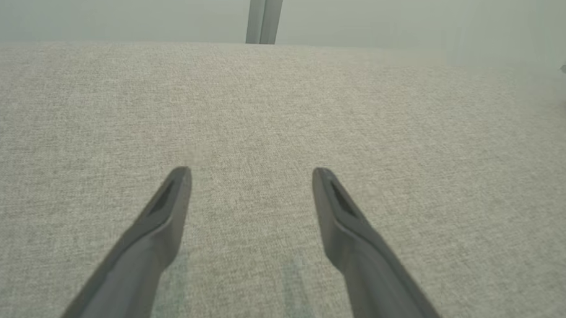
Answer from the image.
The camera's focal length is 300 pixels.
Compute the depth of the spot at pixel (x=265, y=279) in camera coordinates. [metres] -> Looks like 0.125 m.
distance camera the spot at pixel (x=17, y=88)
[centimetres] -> It's roughly 18.3 cm from the lens.
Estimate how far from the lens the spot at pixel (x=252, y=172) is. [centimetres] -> Close to 16.7 cm.
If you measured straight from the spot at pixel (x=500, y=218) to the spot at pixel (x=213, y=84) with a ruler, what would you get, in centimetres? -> 20.2 cm or so.
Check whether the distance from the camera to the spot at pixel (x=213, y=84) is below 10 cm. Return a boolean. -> False
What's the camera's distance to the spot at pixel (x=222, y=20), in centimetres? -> It's roughly 61.1 cm from the lens.
